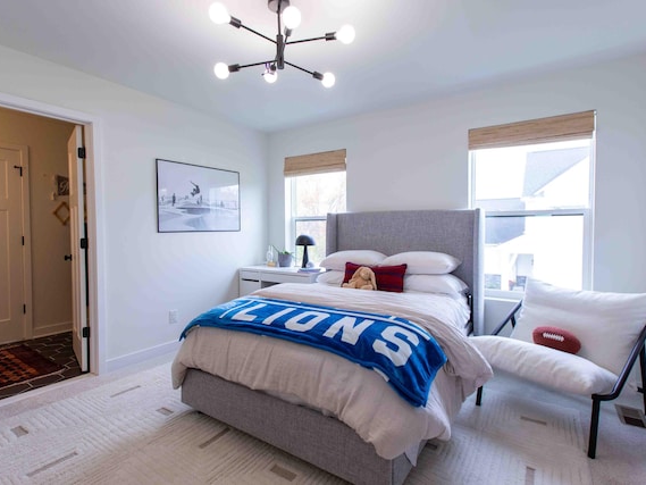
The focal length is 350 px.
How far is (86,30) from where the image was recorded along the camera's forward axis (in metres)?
2.16

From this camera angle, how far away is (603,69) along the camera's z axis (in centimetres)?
264

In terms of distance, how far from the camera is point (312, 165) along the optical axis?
414cm

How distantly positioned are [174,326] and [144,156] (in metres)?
1.68

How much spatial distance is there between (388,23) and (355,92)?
1082 millimetres

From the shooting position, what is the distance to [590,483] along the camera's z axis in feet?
5.41

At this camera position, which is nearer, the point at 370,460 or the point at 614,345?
the point at 370,460

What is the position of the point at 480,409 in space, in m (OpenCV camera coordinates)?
(1.06, 1.12, 2.34)

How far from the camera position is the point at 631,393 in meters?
2.55

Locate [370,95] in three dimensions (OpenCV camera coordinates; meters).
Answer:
(0.45, -1.37, 3.25)

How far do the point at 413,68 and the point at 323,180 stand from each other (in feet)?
5.88

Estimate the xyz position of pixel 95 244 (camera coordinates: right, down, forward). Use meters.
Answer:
(-1.87, 0.02, 2.84)

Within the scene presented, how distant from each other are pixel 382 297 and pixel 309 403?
1.00m

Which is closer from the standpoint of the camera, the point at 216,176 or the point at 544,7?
the point at 544,7

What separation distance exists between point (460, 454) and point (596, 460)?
0.69 m

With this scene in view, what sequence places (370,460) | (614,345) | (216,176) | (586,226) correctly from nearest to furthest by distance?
1. (370,460)
2. (614,345)
3. (586,226)
4. (216,176)

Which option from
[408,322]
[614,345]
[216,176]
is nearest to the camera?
[408,322]

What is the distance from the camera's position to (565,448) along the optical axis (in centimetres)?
192

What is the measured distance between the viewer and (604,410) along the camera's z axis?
2341 mm

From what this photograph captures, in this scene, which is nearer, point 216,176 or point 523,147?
point 523,147

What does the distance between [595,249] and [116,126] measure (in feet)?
13.2

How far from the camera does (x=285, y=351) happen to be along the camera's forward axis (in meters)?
1.77

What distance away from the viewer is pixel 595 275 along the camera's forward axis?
8.89 feet
